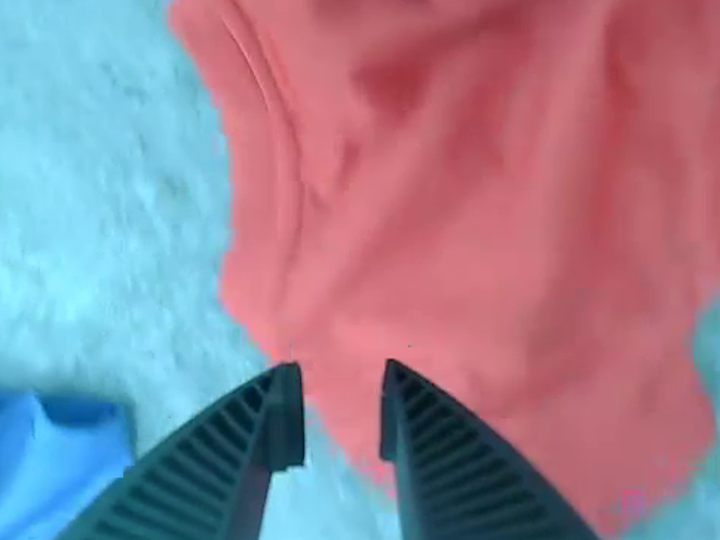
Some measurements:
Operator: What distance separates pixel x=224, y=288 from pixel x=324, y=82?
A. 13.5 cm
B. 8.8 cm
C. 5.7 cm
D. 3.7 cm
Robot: B. 8.8 cm
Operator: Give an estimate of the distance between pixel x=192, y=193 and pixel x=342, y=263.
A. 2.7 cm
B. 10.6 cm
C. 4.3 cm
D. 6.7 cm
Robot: D. 6.7 cm
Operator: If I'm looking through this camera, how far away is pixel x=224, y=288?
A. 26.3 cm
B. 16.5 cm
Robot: A. 26.3 cm
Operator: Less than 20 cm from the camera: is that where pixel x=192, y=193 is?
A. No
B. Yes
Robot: A. No
